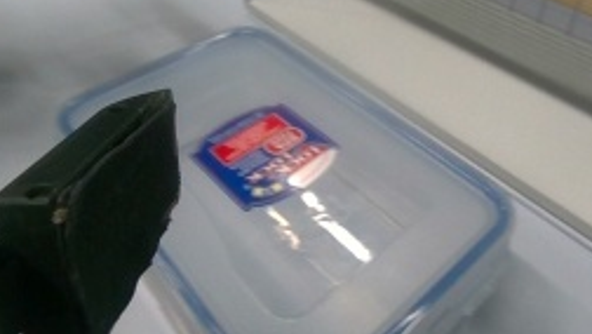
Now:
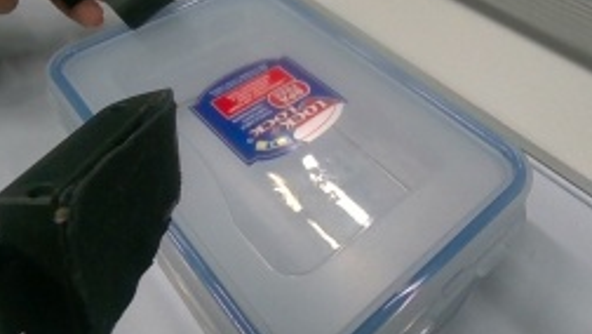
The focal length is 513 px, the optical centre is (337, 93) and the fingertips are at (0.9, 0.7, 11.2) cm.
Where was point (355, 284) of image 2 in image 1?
[350, 323]
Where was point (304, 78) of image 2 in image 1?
[299, 125]
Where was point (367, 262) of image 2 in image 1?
[362, 300]
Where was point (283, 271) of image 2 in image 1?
[279, 314]
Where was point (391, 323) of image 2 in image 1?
out of view
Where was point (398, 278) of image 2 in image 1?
[392, 315]
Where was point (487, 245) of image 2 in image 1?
[474, 284]
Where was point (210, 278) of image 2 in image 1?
[209, 322]
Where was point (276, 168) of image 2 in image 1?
[273, 212]
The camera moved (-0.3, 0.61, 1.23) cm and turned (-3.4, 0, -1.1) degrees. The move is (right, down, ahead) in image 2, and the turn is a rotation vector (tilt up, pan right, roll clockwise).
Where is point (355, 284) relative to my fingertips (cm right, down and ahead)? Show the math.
Match in image 1: (350, 323)
Lens distortion: small
Without the rotation = (350, 323) rotated by (3.4, 0, 1.1) degrees = (346, 288)
Disparity in x = 346 - 355 = -9 px, too small to triangulate
Estimated depth ≈ 15.4 cm
Right of the camera = (x - centre x) · depth / focal length = (355 - 337) · 15.4 / 513 = 0.5 cm
Down from the camera = (y - centre y) · depth / focal length = (284 - 93) · 15.4 / 513 = 5.7 cm
Offset = (right, down, depth) - fingertips = (0.5, 5.7, 15.4) - (0.9, 0.7, 11.2) = (-0.4, 5.0, 4.2) cm
Would the fingertips close on that exact spot? no
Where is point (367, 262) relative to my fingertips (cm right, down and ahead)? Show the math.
Match in image 1: (362, 300)
Lens distortion: small
Without the rotation = (362, 300) rotated by (3.4, 0, 1.1) degrees = (358, 266)
Disparity in x = 358 - 367 = -9 px, too small to triangulate
Estimated depth ≈ 16.0 cm
Right of the camera = (x - centre x) · depth / focal length = (367 - 337) · 16.0 / 513 = 0.9 cm
Down from the camera = (y - centre y) · depth / focal length = (262 - 93) · 16.0 / 513 = 5.3 cm
Offset = (right, down, depth) - fingertips = (0.9, 5.3, 16.0) - (0.9, 0.7, 11.2) = (0.0, 4.6, 4.8) cm
Would the fingertips close on that exact spot? no
